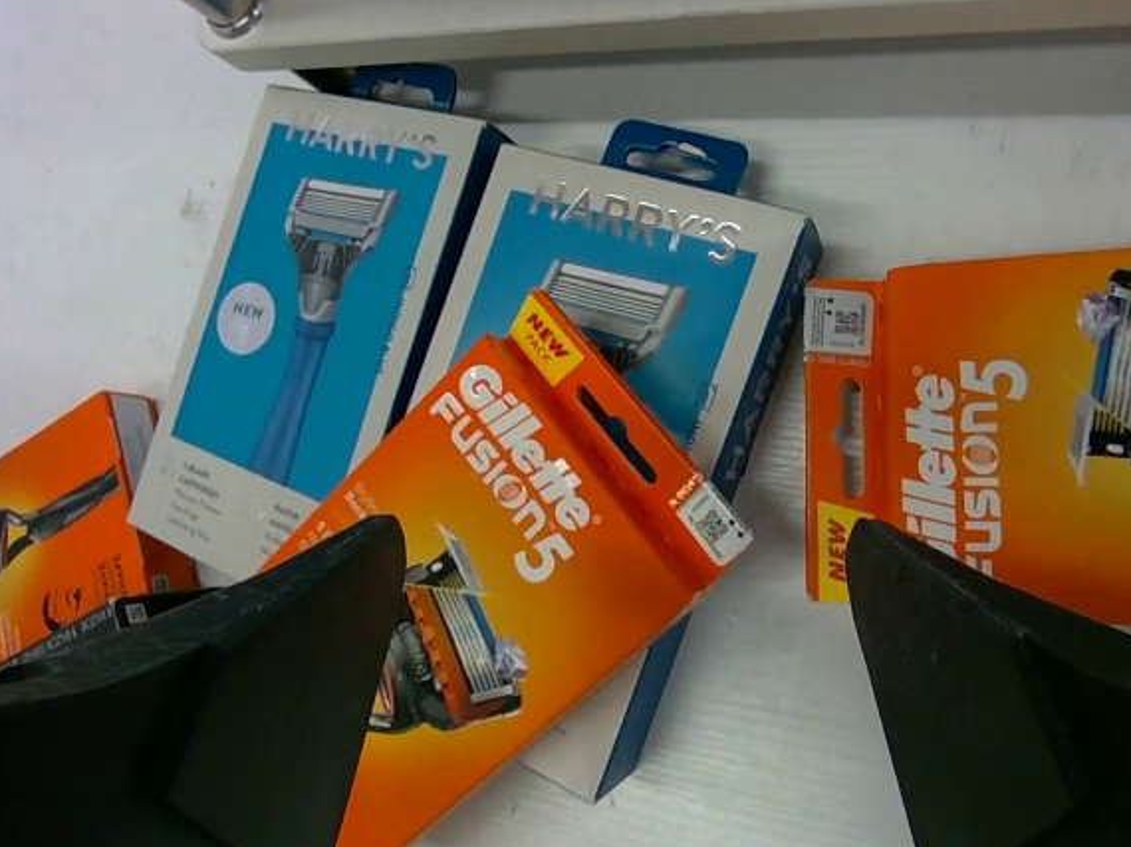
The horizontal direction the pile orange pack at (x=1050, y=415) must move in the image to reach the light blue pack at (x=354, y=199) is left.
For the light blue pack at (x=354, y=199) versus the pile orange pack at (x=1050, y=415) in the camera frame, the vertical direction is up.
